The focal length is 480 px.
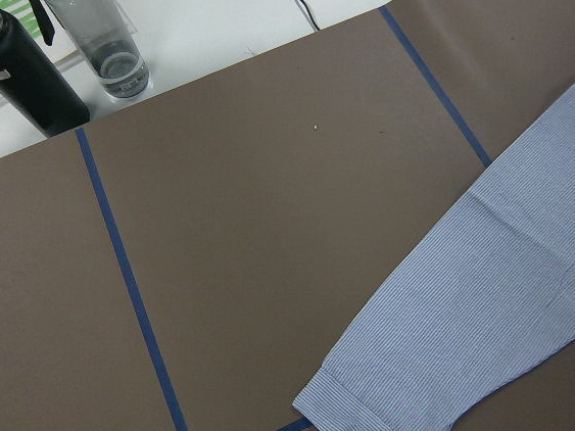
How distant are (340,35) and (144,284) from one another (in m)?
0.378

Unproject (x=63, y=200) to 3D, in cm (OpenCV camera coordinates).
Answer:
(-24.8, -1.6, 53.1)

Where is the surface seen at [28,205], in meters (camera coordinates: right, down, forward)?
(-0.287, -0.011, 0.532)

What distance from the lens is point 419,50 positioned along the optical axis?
0.578 metres

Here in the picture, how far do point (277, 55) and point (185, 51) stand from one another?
7.73 inches

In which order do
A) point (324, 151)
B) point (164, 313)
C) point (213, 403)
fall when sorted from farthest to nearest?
point (324, 151) → point (164, 313) → point (213, 403)

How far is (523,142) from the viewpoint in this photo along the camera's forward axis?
1.727ft

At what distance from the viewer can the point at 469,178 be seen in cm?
51.5

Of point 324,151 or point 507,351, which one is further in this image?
point 324,151

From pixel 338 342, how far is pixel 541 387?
7.60 inches

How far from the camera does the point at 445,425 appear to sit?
0.428 meters

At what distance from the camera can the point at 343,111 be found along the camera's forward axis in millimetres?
553

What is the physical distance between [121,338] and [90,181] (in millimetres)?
182

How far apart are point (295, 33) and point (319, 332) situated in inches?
18.33

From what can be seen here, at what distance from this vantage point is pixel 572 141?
0.523 metres

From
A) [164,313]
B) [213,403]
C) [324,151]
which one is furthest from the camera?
[324,151]

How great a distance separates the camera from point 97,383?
0.460m

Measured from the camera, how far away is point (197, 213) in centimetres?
51.7

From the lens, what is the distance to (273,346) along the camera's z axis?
463 millimetres

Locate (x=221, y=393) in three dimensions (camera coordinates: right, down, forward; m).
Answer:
(-0.063, 0.169, 0.450)

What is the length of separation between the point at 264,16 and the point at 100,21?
10.08 inches

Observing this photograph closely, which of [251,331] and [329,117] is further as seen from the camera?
[329,117]
